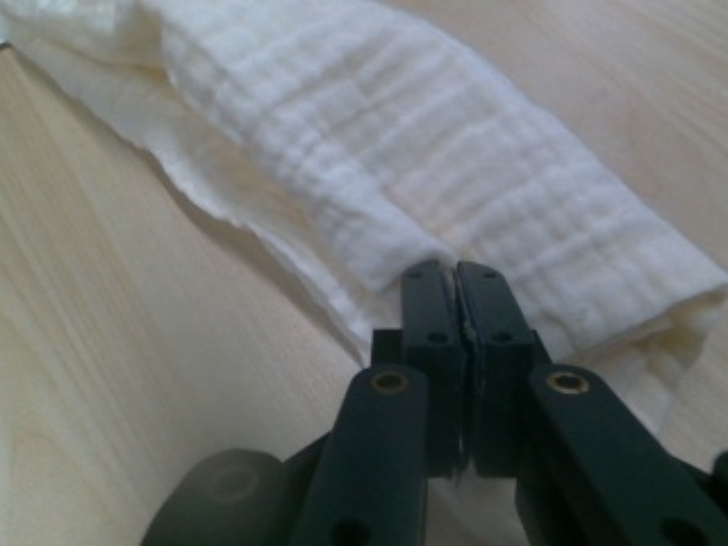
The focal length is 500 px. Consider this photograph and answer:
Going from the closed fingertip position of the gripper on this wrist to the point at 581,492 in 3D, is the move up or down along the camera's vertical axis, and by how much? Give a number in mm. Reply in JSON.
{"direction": "down", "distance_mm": 18}

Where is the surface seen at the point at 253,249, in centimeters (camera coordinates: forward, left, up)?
(13.6, 2.9, 0.6)

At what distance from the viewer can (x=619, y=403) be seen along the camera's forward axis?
62 mm

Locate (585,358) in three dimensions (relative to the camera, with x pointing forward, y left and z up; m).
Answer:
(0.090, -0.042, -0.016)

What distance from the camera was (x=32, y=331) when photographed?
5.27 inches

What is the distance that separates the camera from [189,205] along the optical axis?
14.7cm

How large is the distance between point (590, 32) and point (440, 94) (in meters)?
0.07

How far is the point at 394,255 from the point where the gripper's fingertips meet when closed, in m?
0.02

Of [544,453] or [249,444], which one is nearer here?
[544,453]

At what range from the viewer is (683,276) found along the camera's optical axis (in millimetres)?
86

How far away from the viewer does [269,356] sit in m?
0.12

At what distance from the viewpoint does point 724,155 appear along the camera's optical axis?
0.13m

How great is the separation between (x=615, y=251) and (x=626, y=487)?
0.05 m

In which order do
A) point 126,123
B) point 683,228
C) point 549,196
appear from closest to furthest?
1. point 549,196
2. point 683,228
3. point 126,123

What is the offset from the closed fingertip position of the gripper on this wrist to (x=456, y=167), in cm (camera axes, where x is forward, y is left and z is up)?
(0.5, -0.4, 3.2)

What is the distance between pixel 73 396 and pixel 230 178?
0.07 meters

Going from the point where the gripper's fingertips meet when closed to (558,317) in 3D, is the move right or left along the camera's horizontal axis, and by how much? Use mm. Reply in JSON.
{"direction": "right", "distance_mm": 19}

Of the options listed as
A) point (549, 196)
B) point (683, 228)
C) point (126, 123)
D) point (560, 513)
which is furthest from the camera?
point (126, 123)

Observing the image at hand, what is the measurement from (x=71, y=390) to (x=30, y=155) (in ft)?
0.28

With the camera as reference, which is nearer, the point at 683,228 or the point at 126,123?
the point at 683,228

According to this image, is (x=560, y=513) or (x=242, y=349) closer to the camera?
(x=560, y=513)

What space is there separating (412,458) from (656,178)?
0.379 feet

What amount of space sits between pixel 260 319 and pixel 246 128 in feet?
0.17

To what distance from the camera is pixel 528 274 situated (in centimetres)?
9.6

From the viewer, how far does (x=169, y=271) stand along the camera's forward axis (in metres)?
0.14

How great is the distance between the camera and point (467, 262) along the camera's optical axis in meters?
0.10

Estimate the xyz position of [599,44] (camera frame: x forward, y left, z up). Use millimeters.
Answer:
(157, -78, 76)
